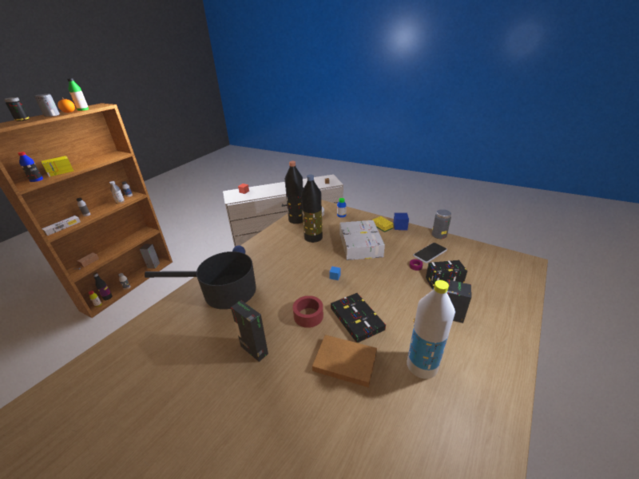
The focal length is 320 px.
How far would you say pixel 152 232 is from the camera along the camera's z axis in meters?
2.528

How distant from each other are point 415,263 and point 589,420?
123.7 cm

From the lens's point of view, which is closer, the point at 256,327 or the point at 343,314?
the point at 256,327

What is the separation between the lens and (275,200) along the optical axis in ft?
7.486

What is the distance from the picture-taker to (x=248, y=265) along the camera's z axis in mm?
1234

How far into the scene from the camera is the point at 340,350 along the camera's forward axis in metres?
0.947

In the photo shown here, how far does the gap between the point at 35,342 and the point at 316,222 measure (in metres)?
2.080

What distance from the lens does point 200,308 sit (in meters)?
1.144

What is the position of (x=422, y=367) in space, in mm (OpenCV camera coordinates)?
(282, 350, 866)

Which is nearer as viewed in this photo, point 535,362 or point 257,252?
point 535,362

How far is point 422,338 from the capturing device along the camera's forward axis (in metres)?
0.814

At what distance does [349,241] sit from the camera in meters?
1.357

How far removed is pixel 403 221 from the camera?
151.4 centimetres

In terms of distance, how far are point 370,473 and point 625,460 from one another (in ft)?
4.953

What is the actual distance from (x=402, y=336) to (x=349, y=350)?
7.51 inches

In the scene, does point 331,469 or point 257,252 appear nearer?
point 331,469

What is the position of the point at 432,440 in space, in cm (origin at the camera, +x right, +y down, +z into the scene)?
(27.0, 47.9, 75.7)
